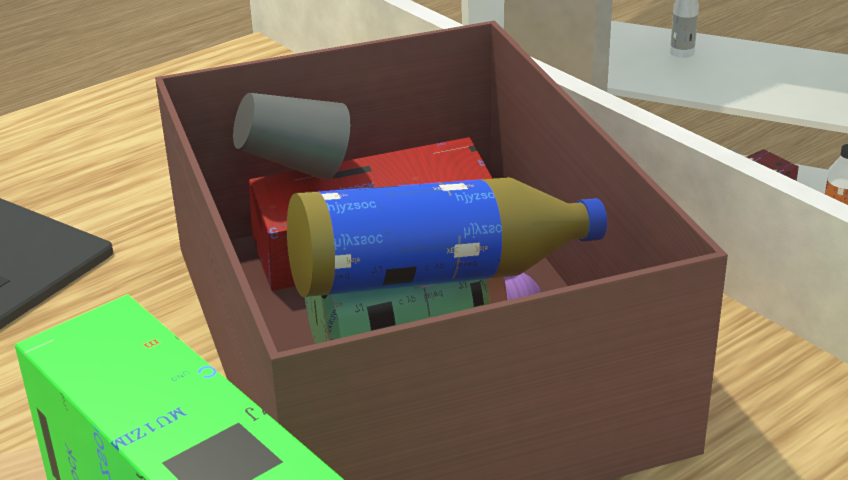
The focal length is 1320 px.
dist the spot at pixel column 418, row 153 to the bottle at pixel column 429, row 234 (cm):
28.1
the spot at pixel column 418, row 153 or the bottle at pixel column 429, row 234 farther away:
spot at pixel column 418, row 153
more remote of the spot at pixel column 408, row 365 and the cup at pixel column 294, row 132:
cup at pixel column 294, row 132
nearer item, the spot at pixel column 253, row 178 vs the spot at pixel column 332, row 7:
spot at pixel column 253, row 178
